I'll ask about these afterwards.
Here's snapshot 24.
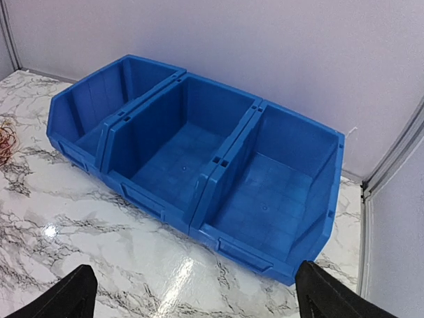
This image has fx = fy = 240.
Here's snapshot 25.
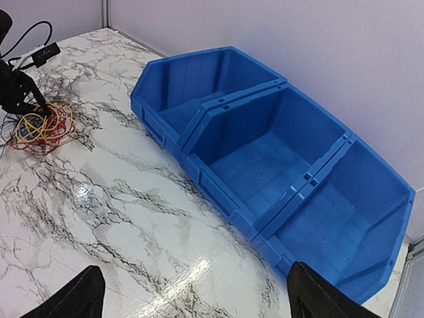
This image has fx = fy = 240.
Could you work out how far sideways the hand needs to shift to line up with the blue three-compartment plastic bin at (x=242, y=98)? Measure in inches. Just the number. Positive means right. +2.8
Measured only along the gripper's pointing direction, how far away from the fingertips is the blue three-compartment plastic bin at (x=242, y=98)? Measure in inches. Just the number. 11.4
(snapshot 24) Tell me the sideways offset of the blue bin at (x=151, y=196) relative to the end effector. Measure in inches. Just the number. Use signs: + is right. -2.2
